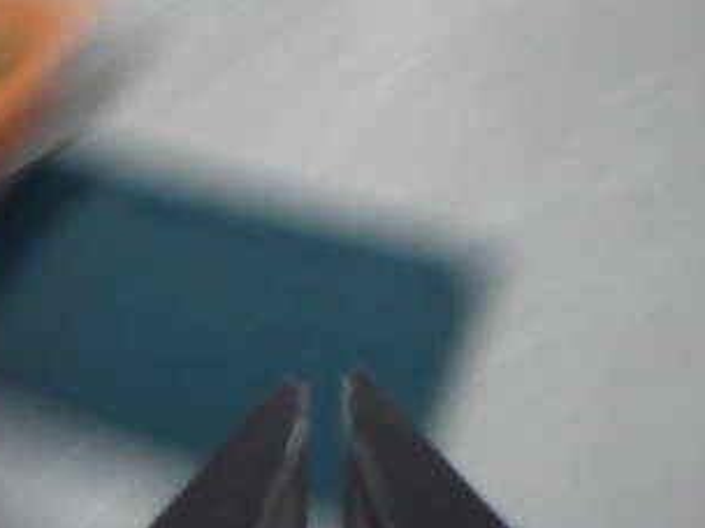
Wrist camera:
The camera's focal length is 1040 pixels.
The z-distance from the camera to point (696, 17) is 68 centimeters.
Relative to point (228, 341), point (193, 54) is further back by 15 centimeters.
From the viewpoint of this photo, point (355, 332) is 51 centimeters away.
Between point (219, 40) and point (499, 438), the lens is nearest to point (499, 438).
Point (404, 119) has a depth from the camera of 62 centimeters.
